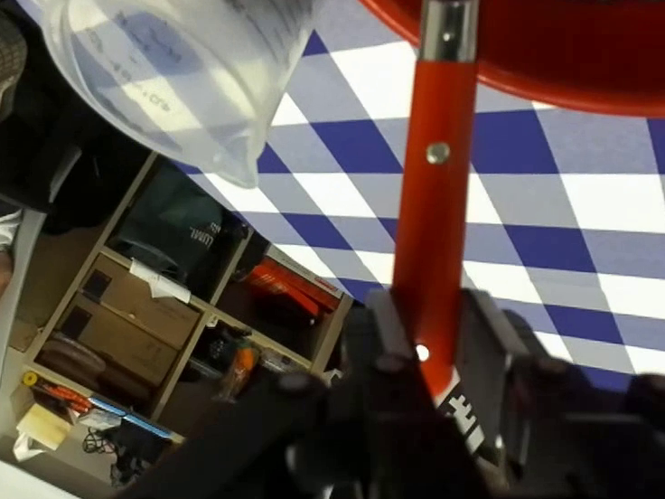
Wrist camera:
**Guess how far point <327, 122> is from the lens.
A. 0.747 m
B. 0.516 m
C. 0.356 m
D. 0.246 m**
C

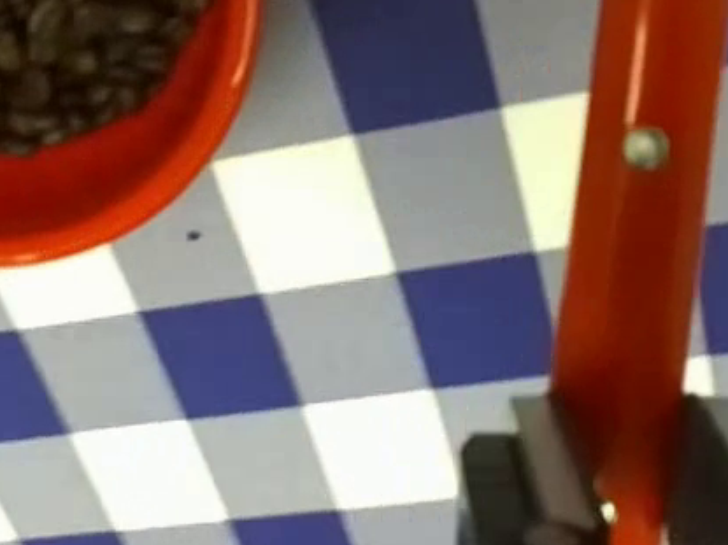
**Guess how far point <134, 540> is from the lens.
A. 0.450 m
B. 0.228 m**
A

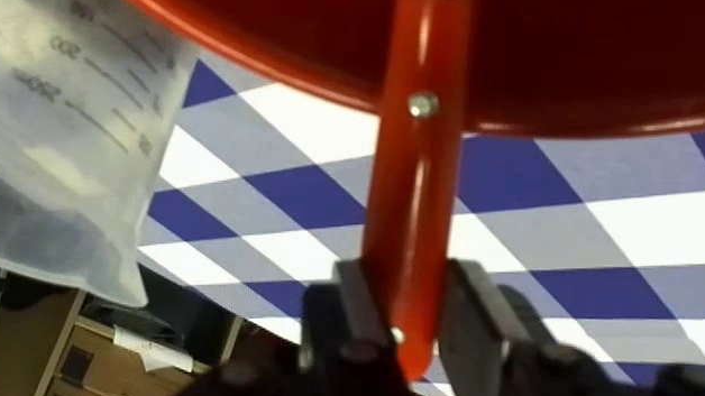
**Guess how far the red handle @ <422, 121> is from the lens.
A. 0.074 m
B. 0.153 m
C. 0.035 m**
B

